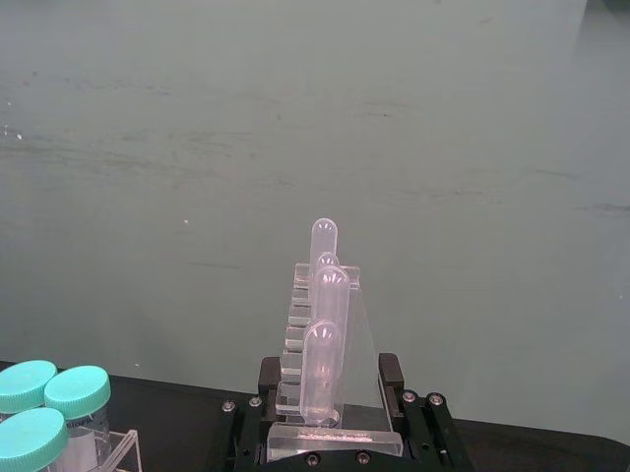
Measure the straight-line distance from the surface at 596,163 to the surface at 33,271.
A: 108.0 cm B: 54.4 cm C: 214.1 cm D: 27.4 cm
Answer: A
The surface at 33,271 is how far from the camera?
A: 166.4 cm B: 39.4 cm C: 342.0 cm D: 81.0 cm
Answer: D
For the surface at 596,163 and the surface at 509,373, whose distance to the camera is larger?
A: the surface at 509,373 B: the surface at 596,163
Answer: A
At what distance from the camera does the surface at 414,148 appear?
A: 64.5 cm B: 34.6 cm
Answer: A
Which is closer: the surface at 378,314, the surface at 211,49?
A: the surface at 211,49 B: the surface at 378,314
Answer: A
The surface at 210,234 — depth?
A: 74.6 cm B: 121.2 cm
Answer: A
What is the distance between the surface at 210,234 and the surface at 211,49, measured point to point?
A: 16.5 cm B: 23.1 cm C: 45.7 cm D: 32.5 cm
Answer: D
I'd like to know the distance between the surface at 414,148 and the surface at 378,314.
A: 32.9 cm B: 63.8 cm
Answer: A
